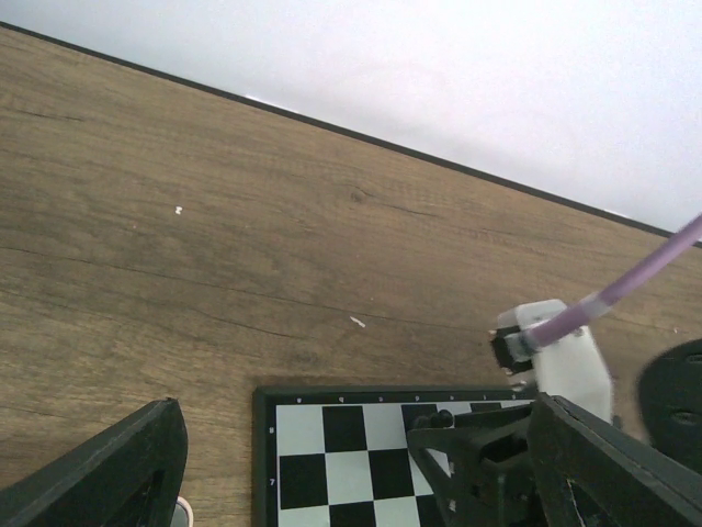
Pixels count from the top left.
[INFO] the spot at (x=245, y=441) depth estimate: 0.293 metres
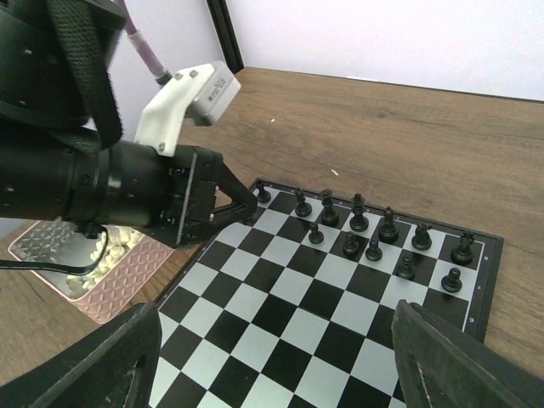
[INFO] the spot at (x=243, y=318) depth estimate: 0.302 metres
